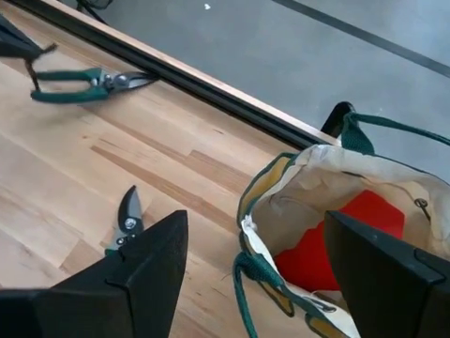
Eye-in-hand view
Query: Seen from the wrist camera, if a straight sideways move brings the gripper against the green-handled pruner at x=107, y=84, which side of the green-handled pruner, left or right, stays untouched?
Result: left
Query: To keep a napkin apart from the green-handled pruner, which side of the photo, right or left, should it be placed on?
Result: right
